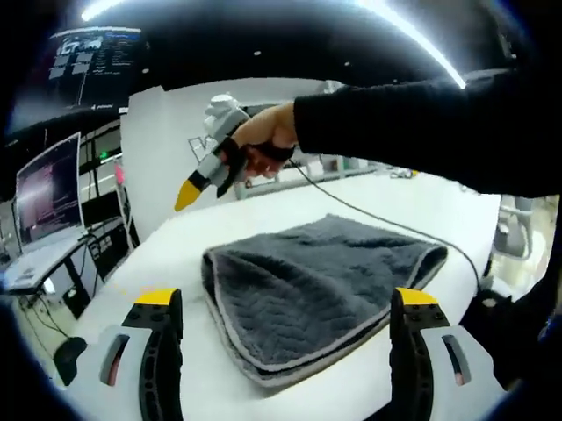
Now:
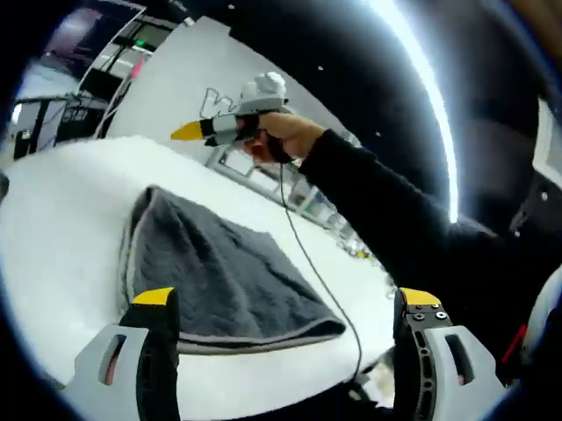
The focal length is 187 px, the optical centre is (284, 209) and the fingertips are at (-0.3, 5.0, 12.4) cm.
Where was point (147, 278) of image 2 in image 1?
[251, 329]
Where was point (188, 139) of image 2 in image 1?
[193, 201]
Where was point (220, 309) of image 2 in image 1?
[330, 312]
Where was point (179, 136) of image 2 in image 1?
[183, 204]
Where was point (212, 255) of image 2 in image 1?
[295, 270]
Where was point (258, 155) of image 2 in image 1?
[265, 169]
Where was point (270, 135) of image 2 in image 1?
[256, 145]
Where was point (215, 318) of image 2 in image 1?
[330, 323]
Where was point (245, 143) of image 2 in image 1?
[246, 169]
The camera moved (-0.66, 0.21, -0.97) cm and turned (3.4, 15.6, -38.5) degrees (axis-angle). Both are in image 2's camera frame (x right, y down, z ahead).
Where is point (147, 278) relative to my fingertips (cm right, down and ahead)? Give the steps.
Match in image 1: (251, 329)
Lens distortion: too large to triangulate
Depth by eye ≈ 14.0 cm
Right of the camera ≈ -13.6 cm
Down from the camera ≈ 6.9 cm
Offset = (right, down, depth) − fingertips = (-13.6, 6.9, 14.0) − (-0.3, 5.0, 12.4) = (-13.3, 1.9, 1.6) cm
Between the fingers? no
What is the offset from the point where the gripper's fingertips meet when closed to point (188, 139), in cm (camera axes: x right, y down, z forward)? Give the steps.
Match in image 1: (193, 201)
Lens distortion: too large to triangulate
Depth by eye ≈ 23.6 cm
Right of the camera ≈ -14.2 cm
Down from the camera ≈ -10.4 cm
Offset = (right, down, depth) − fingertips = (-14.2, -10.4, 23.6) − (-0.3, 5.0, 12.4) = (-13.9, -15.4, 11.2) cm
Between the fingers? no
